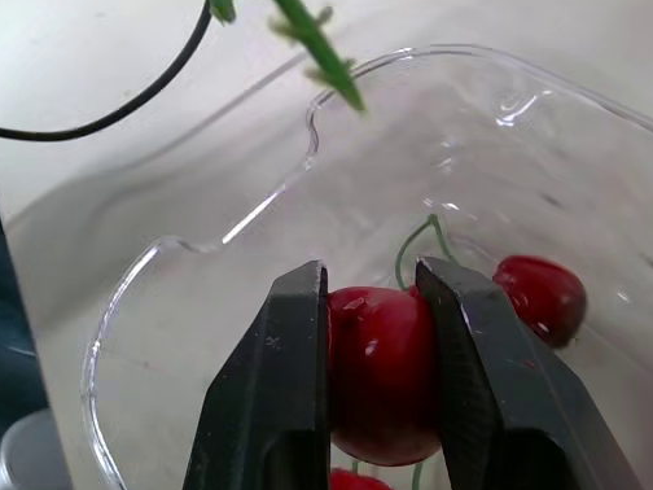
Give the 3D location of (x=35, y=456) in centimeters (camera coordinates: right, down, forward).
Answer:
(-20.0, 14.6, 35.1)

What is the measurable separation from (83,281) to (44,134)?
0.121 meters

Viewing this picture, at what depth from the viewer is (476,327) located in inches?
2.73

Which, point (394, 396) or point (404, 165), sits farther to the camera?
point (404, 165)

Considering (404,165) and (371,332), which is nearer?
(371,332)

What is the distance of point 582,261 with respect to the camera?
17.4 centimetres

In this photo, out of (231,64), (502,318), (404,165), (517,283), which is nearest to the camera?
(502,318)

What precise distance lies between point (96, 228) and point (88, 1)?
217 mm

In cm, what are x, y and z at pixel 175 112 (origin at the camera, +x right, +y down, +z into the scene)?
(-8.4, -7.4, 28.4)

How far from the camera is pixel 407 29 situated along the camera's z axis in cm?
25.5

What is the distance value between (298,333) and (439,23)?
0.735 ft

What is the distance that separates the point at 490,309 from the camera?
0.240 feet

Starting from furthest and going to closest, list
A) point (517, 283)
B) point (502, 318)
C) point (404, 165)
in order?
1. point (404, 165)
2. point (517, 283)
3. point (502, 318)

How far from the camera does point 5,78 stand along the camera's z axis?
0.365 metres

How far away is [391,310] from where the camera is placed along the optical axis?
84 millimetres

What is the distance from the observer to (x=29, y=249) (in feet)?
0.900

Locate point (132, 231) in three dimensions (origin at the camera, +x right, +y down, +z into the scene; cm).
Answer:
(-9.7, -0.7, 25.4)

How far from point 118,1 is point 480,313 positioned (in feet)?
1.258

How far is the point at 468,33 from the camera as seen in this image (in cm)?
24.0

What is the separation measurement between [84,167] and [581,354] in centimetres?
26.4

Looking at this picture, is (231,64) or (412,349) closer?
(412,349)

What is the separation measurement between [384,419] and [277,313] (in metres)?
0.023

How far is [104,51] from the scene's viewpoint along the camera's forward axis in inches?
13.22
